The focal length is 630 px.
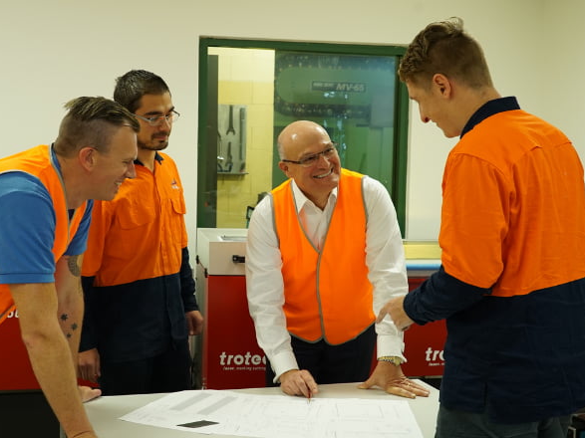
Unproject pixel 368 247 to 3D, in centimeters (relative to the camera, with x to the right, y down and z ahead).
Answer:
(25, 9, 208)

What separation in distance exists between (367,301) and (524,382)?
0.97m

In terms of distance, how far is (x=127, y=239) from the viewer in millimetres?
2118

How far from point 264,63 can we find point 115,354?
238cm

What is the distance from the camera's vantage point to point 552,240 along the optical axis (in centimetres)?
116

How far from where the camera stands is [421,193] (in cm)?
400

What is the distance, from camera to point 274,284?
2000mm

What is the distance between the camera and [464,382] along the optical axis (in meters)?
1.21

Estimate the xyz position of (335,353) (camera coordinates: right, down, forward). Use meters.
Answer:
(0.14, 0.45, 2.09)

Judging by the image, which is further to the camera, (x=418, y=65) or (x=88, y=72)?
(x=88, y=72)

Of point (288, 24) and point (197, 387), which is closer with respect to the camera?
point (197, 387)

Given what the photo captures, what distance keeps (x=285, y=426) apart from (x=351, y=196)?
86 cm

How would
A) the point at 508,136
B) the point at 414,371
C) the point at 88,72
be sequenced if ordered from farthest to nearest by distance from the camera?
the point at 88,72
the point at 414,371
the point at 508,136

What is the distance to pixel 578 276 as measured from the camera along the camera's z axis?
3.94 feet

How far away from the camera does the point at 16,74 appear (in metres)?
3.50

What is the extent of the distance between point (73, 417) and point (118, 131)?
26.9 inches

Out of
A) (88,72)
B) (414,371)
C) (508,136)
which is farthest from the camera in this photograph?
(88,72)

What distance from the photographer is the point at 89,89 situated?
3.58m

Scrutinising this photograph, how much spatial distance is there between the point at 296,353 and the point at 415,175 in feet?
7.14

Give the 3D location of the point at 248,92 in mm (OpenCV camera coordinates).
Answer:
(-276, -801, 3955)

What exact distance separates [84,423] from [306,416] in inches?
21.0

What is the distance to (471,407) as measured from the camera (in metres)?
1.19

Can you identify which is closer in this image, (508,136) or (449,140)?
(508,136)
